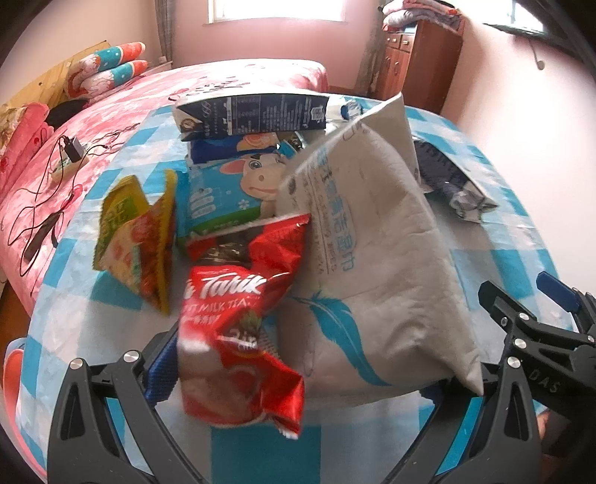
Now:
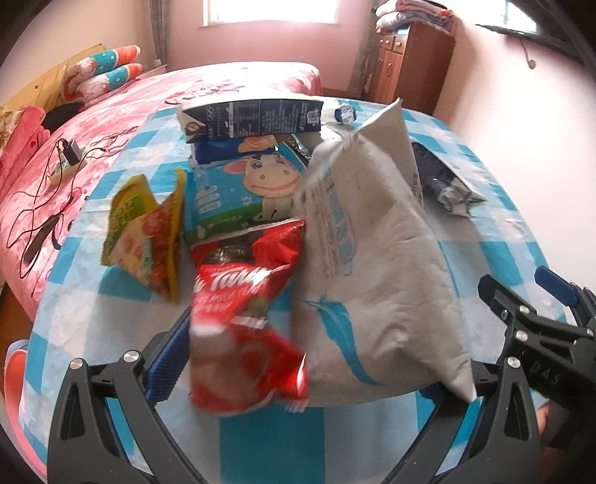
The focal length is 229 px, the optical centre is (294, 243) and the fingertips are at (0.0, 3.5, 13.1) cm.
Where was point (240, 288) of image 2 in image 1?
[232, 298]
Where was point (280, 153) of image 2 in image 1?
[281, 152]
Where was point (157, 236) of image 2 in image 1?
[146, 243]
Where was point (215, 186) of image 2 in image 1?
[210, 188]
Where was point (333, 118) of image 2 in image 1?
[339, 115]
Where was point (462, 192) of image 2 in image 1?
[476, 197]
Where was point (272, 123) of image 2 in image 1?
[274, 119]
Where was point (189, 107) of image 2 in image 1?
[184, 103]
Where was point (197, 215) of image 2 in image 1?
[191, 219]
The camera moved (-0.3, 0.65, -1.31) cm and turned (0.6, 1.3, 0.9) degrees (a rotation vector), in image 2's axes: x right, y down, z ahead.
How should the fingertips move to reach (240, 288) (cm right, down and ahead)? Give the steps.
Same point in image 1: (232, 298)
Lens distortion: too large to triangulate
Estimated depth ≈ 9.8 cm
Right of the camera = (x - centre x) * depth / focal length = (240 - 294) * 9.8 / 229 = -2.3 cm
Down from the camera = (y - centre y) * depth / focal length = (288 - 243) * 9.8 / 229 = 1.9 cm
Offset = (right, down, depth) - fingertips = (-2.3, 1.9, 9.8) - (0.0, 3.5, 13.1) = (-2.3, -1.6, -3.3) cm
Would closing now pinch that exact spot? no
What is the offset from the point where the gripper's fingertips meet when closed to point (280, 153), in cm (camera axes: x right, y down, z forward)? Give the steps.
Same point in image 1: (281, 152)
Lens distortion: small
With the camera's turn undone = (281, 152) rotated by (-0.6, -1.3, -0.9) degrees = (274, 155)
Shift in x = 274 - 280 = -6 px, too small to triangulate
Estimated depth ≈ 18.4 cm
Right of the camera ≈ -1.2 cm
Down from the camera ≈ -7.7 cm
Offset = (right, down, depth) - fingertips = (-1.2, -7.7, 18.4) - (0.0, 3.5, 13.1) = (-1.2, -11.2, 5.3) cm
Would closing now pinch that exact spot? no
